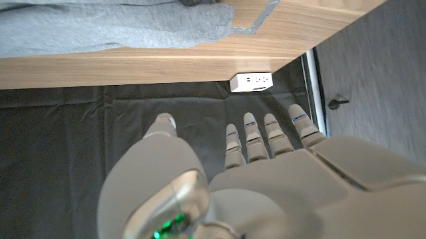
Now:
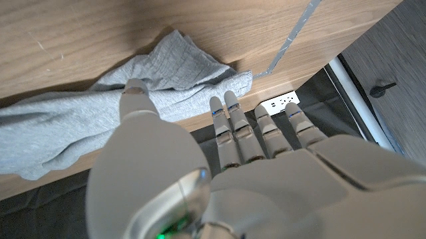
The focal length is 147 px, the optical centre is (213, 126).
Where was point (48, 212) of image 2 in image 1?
out of view
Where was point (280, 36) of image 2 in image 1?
out of view
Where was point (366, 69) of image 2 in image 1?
[332, 82]
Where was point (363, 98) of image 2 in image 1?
[322, 105]
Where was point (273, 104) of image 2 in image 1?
[248, 79]
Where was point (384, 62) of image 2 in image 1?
[346, 80]
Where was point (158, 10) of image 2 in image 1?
out of view
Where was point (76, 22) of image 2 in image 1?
out of view
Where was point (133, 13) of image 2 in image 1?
out of view
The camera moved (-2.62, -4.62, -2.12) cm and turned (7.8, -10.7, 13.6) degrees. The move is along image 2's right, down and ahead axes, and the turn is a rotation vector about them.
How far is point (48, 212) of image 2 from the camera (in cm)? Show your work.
In image 1: out of view, so can't triangulate
Depth ≈ 48.1 cm
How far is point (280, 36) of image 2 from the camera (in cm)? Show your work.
In image 1: out of view, so can't triangulate
Depth ≈ 22.8 cm
